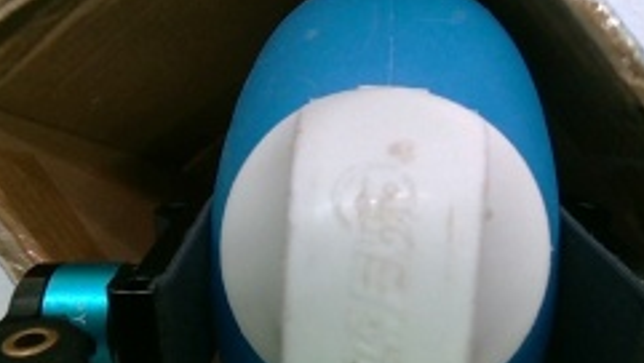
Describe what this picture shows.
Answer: A close-up of a rounded blue object with a white, raised-lettered top sits between dark gripper fingers, with brown cardboard-like walls around it and a teal and black part at the lower left.
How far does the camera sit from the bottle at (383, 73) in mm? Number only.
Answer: 81
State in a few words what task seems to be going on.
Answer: Gripping a blue and white object
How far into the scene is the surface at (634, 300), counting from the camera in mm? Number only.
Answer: 73
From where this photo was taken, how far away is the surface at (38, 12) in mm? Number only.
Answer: 108
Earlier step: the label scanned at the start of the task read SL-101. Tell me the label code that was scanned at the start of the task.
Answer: The scanned label code was SL-101.
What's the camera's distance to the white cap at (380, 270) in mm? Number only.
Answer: 67
